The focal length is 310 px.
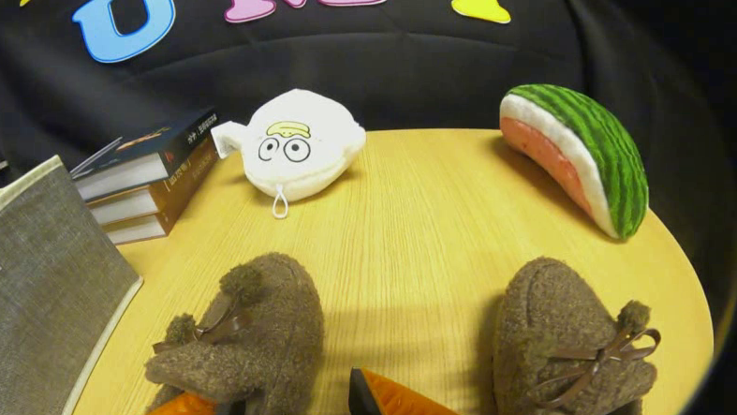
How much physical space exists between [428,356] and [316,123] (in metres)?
0.30

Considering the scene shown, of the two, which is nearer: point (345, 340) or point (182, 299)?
point (345, 340)

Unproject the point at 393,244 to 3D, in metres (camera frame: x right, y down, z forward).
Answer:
(0.024, 0.037, 0.278)

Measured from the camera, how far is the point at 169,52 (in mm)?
513

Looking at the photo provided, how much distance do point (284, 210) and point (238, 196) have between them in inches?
3.63

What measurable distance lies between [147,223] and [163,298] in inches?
5.43

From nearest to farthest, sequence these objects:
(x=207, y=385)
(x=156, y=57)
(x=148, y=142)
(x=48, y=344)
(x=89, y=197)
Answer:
1. (x=207, y=385)
2. (x=48, y=344)
3. (x=89, y=197)
4. (x=148, y=142)
5. (x=156, y=57)

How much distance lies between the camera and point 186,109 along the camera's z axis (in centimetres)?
60.0

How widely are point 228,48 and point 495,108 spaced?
63.7 cm

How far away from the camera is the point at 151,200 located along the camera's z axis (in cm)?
29.4

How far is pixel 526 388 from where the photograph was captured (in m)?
0.10

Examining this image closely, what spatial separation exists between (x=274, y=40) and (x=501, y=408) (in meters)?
0.74

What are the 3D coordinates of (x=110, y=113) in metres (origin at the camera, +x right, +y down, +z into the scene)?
(-0.614, -0.313, 0.542)

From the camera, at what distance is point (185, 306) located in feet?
0.71

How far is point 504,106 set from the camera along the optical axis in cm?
40.7

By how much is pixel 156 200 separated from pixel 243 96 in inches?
16.58

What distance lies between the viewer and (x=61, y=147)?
0.53 metres

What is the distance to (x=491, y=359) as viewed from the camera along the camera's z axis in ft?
0.55

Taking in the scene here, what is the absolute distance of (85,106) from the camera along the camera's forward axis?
19.79 inches

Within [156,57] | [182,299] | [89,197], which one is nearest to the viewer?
[182,299]

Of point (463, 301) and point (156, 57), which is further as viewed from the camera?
point (156, 57)

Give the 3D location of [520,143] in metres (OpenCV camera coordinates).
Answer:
(0.229, -0.114, 0.409)

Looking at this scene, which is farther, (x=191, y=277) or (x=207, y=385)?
(x=191, y=277)
